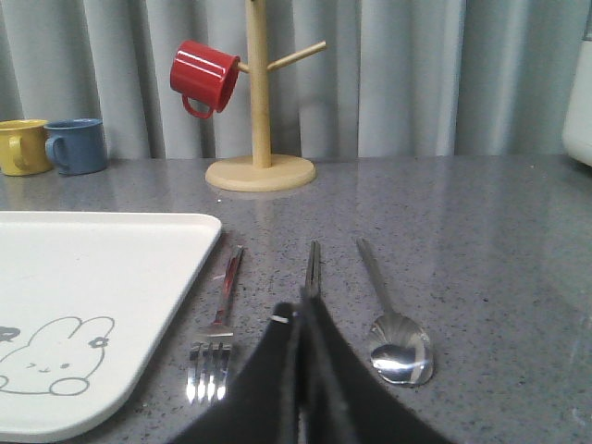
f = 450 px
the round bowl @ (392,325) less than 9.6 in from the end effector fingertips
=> yes
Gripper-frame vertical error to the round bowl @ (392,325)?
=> 3.7 in down
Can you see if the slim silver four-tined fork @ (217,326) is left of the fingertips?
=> yes
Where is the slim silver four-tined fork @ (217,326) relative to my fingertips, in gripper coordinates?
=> 2.1 in to the left, 4.0 in down, 5.9 in forward
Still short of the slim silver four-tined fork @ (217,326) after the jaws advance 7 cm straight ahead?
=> yes
